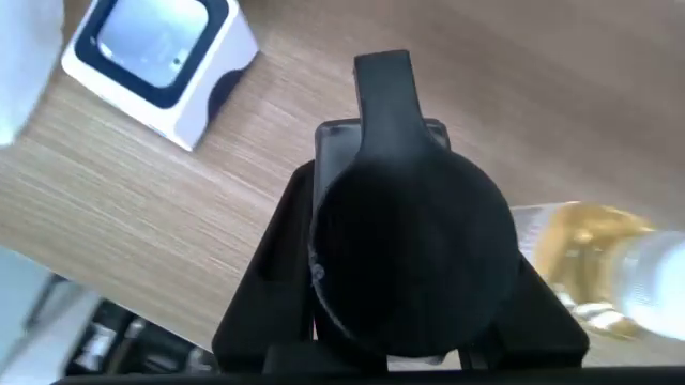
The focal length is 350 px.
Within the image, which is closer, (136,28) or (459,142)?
(136,28)

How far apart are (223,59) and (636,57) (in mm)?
352

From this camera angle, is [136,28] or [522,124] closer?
[136,28]

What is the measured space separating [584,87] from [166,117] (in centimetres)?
34.1

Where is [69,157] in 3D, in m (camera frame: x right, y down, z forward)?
(-0.221, -0.027, 0.283)

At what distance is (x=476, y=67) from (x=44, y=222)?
380 mm

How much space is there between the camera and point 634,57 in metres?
0.31

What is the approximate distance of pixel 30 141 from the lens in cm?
28.3

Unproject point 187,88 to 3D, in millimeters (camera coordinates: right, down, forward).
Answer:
(-104, -70, 238)

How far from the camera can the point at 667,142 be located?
0.30m

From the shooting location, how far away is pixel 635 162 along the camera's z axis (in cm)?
29.6

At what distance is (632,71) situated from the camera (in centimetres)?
30.6

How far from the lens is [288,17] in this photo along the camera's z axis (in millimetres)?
302

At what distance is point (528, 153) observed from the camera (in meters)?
0.30

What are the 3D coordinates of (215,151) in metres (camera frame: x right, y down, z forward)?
(-0.103, -0.032, 0.288)

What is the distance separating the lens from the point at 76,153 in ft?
0.93

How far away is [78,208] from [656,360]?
0.49 metres

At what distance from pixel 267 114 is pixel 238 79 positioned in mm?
37

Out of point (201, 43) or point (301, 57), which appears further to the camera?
point (301, 57)

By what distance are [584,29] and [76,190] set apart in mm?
455

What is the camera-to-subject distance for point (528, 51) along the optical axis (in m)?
0.31
